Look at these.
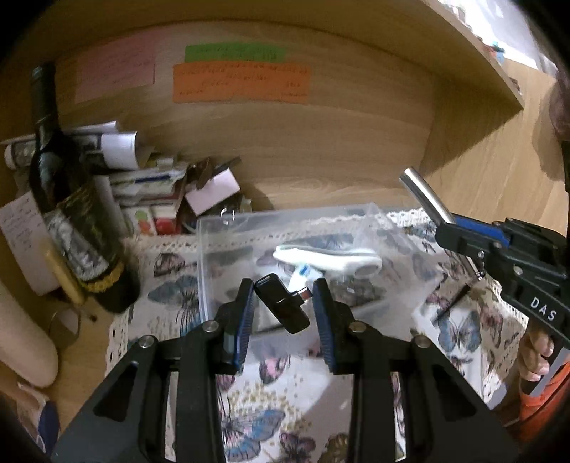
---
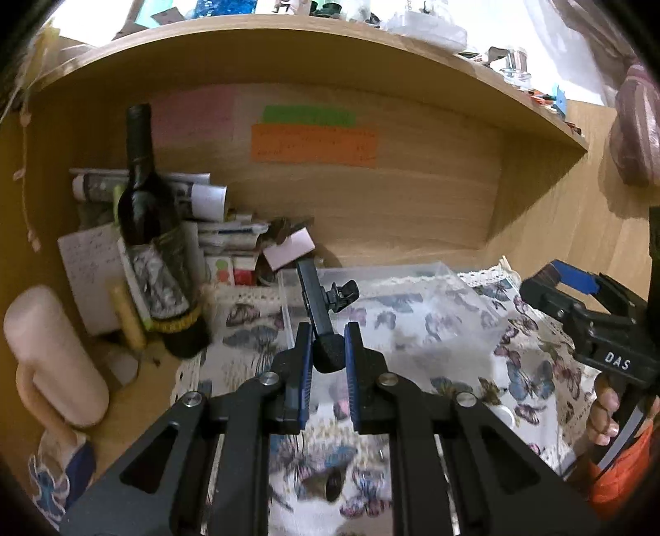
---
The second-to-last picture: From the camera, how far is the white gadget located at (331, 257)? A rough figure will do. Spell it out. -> Eleven inches
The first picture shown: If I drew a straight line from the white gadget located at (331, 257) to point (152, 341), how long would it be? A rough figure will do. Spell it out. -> Nine inches
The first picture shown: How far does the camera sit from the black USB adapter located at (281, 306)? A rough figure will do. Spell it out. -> Five inches
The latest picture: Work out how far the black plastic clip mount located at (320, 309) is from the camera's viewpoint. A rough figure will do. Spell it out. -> Five inches
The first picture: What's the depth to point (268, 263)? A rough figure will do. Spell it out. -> Twelve inches
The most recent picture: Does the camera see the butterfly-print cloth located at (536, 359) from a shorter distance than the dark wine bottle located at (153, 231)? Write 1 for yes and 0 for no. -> 0
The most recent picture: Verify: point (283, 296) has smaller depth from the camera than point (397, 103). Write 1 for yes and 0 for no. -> 1
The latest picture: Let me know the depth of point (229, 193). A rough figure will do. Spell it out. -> Fifteen inches
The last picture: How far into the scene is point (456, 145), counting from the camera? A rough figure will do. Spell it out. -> Sixteen inches
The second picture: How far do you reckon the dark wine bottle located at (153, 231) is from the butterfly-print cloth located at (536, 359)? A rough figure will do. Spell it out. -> Twenty-one inches
